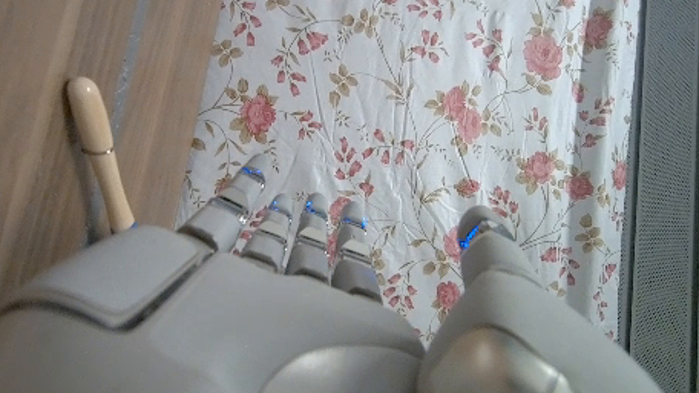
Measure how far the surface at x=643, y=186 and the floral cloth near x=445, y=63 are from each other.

119.7 cm.

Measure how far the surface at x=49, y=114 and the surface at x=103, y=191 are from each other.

6.1 cm.

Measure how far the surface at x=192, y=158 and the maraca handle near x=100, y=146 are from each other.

32.7 cm.

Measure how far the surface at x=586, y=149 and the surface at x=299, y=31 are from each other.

60.8 cm.

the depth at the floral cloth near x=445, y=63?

64.7 cm.

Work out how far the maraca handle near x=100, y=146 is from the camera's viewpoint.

20.4 cm.

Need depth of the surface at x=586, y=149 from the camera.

72.5 cm.

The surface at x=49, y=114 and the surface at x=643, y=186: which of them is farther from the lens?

The surface at x=643, y=186.

